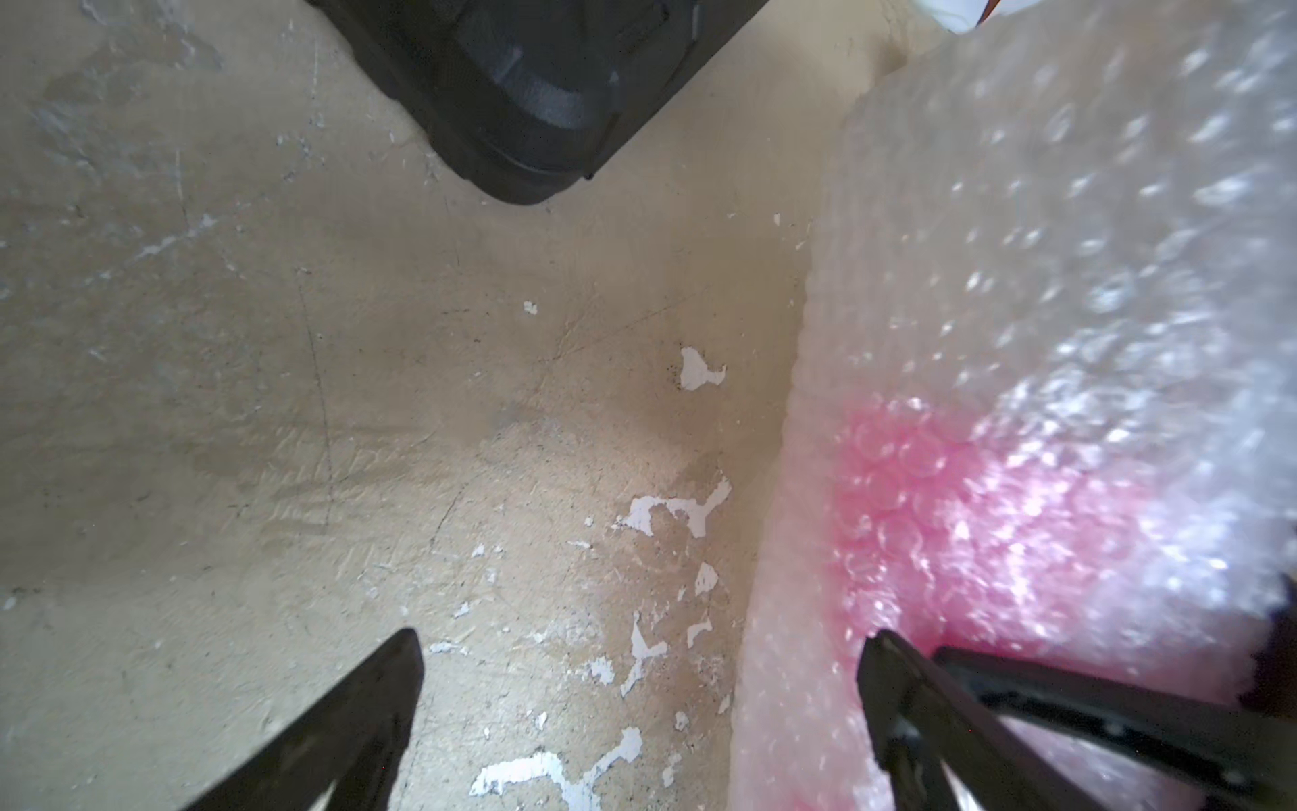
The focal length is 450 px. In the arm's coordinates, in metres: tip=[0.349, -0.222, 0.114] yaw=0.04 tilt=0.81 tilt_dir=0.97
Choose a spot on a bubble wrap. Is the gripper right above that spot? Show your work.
Bubble wrap: at (1006, 545)
Going straight down, the gripper lands at: (512, 572)
Error right in the image ~ 0.083 m
Error up in the image ~ 0.020 m
Image right, in the arm's axes = (cos(yaw), sin(yaw)) = (cos(0.04), sin(0.04)) = (0.999, 0.040)
Image up, in the arm's axes = (-sin(yaw), cos(yaw)) = (-0.040, 0.999)
Move = error right * image right + error up * image up = 0.083 * (0.999, 0.040) + 0.020 * (-0.040, 0.999) = (0.082, 0.023) m
Target = tip + move = (0.349, -0.222) + (0.082, 0.023) = (0.431, -0.199) m
Distance to move = sqrt(0.082**2 + 0.023**2) = 0.085 m
Lined up (within 0.02 m)? 0.085 >= 0.02, so no
